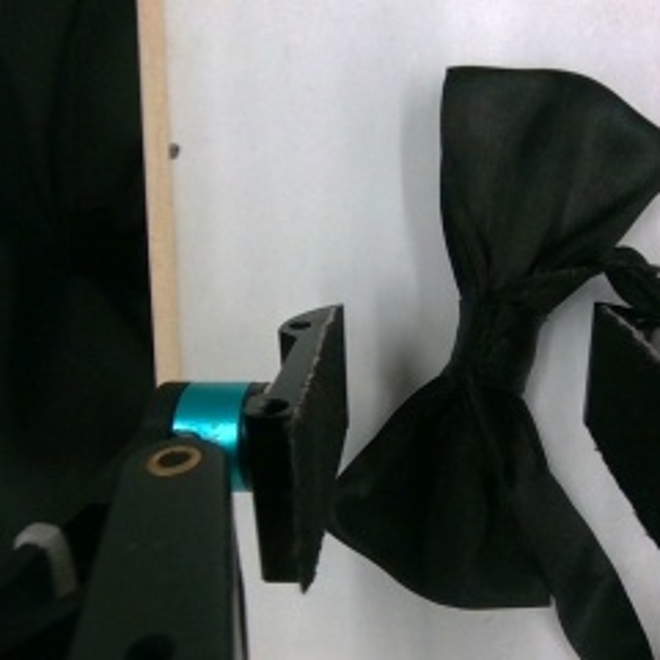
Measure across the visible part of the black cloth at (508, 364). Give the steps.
Actual size ≈ 10.1 cm
Endpoints: (489, 606), (533, 72)
Size in the image = √((533 - 489)² + (606 - 72)²) = 536 px
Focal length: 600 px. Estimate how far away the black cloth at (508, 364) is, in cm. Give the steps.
Distance from the camera = focal length × actual size / size in the image = 600 × 10.1 / 536 = 11.3 cm
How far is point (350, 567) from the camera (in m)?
0.128
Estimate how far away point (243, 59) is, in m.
0.131
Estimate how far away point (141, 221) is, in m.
0.300
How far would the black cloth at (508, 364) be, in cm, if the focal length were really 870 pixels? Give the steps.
Distance from the camera = focal length × actual size / size in the image = 870 × 10.1 / 536 = 16.4 cm
